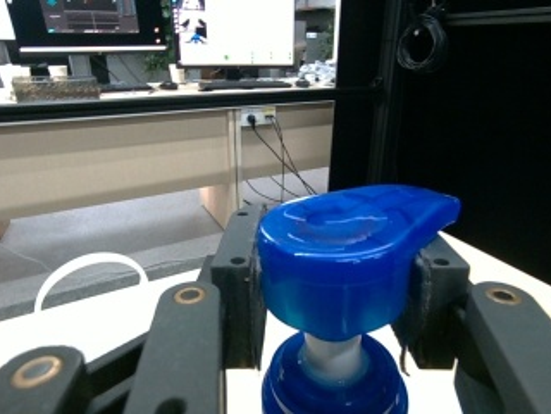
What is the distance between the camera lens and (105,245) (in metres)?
1.908

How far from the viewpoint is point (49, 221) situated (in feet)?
7.079

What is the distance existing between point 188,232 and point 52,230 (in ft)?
2.394

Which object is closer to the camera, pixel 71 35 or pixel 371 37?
pixel 371 37

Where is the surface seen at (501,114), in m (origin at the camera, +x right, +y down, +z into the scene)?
(0.694, -0.283, 1.107)

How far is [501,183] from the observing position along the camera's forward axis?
115.4 cm

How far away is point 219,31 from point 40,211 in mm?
1089

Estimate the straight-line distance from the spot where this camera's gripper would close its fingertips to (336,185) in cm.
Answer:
149.9

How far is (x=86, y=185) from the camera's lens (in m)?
1.506

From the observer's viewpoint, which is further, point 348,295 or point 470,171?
point 470,171

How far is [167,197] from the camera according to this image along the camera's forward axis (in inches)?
97.68

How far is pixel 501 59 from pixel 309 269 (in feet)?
4.220

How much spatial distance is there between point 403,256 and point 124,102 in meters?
1.057

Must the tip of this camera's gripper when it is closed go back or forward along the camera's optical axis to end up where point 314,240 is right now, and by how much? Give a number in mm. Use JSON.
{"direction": "back", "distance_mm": 36}

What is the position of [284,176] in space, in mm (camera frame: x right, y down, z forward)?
(50, -152, 1895)

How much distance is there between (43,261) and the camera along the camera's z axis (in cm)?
177.6

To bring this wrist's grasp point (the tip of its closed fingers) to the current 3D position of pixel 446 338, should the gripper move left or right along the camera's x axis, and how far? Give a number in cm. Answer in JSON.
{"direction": "right", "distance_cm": 2.2}

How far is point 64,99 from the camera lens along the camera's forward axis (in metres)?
1.375

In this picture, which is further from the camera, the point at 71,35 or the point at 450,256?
the point at 71,35

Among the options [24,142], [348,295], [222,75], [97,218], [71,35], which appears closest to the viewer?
[348,295]

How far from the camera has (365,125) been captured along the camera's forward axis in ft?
4.805

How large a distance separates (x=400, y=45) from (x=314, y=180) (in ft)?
2.889

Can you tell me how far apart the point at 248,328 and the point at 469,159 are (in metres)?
1.342

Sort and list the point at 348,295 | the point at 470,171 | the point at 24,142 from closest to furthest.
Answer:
the point at 348,295
the point at 470,171
the point at 24,142

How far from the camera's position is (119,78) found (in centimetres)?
185.3

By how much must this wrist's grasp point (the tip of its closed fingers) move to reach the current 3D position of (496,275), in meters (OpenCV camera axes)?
(0.311, 0.093, 0.420)

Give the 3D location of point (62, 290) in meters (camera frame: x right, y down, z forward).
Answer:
(-0.868, 0.342, 1.561)
